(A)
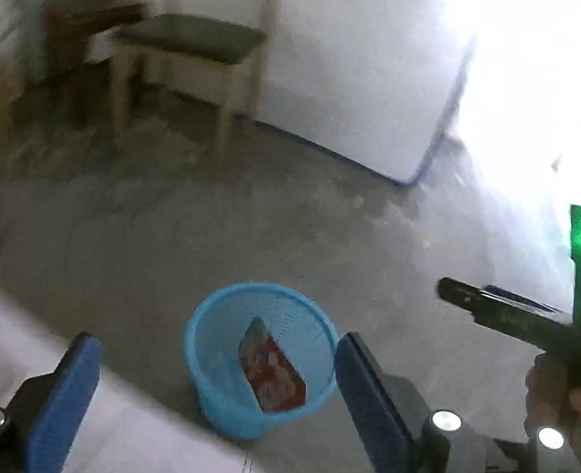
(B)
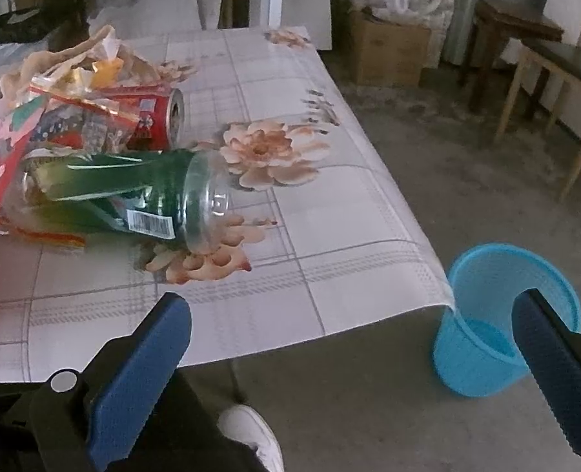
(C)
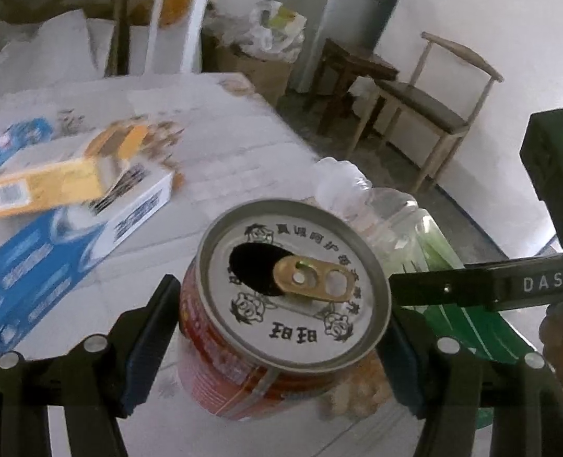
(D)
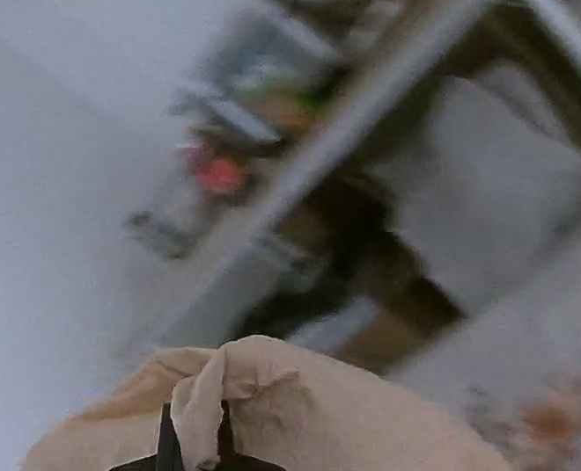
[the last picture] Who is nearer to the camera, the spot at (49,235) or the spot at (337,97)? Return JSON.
{"estimate": "spot at (337,97)"}
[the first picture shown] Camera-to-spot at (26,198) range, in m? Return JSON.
{"estimate_m": 0.936}
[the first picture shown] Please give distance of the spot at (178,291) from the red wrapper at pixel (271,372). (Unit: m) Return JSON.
{"estimate_m": 0.329}
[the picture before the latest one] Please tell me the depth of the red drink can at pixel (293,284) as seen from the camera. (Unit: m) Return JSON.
{"estimate_m": 0.089}
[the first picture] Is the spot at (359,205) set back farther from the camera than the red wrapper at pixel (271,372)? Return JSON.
{"estimate": true}
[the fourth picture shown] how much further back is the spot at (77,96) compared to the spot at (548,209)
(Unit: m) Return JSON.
{"estimate_m": 1.245}
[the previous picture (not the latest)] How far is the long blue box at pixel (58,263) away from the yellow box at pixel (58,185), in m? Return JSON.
{"estimate_m": 0.055}
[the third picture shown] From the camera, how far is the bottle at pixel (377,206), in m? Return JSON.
{"estimate_m": 0.160}
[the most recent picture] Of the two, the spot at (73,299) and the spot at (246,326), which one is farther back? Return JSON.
{"estimate": "spot at (73,299)"}
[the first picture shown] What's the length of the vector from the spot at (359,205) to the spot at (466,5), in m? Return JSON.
{"estimate_m": 0.799}
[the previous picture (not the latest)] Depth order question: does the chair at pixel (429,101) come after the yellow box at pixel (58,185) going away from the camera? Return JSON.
{"estimate": true}
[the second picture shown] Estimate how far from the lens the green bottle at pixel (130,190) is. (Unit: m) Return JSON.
{"estimate_m": 0.243}
